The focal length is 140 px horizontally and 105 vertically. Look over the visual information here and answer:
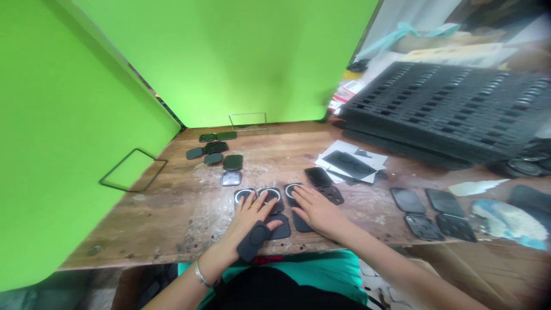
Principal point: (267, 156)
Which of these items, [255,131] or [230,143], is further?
[255,131]

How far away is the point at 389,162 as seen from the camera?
44.1cm

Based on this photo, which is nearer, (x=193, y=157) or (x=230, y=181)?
(x=230, y=181)

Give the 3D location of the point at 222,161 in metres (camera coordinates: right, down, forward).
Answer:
(-0.151, 0.021, 0.463)

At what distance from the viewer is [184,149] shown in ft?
1.686

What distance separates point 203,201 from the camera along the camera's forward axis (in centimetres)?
37.0

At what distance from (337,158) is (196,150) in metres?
0.497

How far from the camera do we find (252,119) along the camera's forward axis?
578 mm

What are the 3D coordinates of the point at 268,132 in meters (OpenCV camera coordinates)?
(0.005, -0.132, 0.571)

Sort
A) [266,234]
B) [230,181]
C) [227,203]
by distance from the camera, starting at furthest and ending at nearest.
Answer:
[230,181] → [227,203] → [266,234]

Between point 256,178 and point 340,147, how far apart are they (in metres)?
0.336

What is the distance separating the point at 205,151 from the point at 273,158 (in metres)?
0.249

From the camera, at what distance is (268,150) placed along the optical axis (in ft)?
1.623

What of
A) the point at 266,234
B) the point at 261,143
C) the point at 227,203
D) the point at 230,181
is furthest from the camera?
the point at 261,143

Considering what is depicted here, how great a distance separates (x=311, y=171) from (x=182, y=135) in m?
0.551

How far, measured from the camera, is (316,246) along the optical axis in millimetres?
290

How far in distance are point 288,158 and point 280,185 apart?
0.430ft

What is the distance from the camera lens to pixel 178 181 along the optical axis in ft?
1.381

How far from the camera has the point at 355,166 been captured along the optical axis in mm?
422

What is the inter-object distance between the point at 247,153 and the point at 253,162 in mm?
56

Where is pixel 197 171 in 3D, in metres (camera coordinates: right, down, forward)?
(-0.225, 0.065, 0.442)

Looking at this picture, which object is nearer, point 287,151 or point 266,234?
point 266,234

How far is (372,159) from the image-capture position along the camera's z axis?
437 millimetres
